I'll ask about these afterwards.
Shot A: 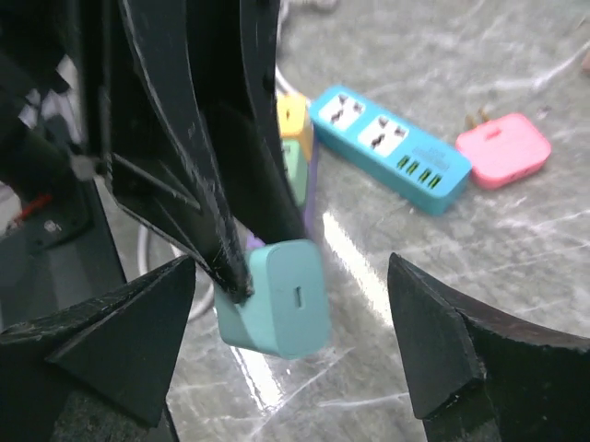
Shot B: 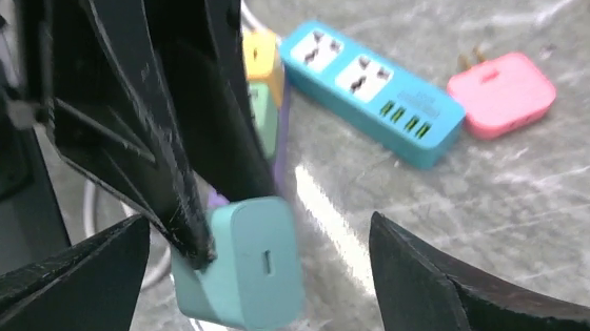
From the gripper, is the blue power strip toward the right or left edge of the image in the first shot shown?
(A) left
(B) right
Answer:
(B) right
